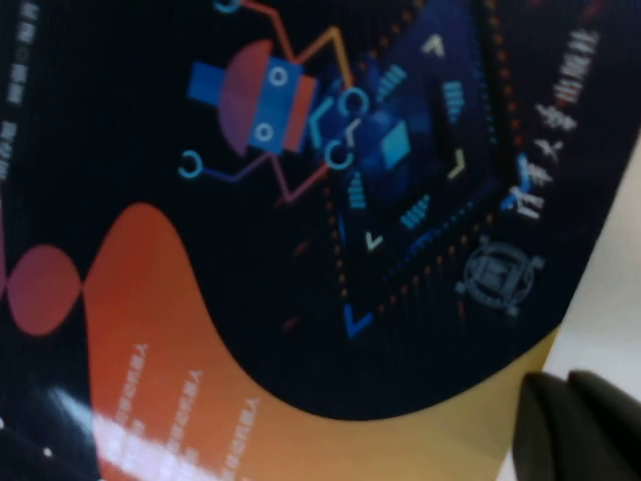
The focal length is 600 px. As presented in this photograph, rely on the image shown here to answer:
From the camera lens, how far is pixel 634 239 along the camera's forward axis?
0.144 m

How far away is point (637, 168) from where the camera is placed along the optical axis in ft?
0.465

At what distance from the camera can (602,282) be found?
146mm

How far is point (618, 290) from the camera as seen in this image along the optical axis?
145 millimetres

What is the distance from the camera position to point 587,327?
14.8 cm

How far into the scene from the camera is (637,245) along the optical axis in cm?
14.4
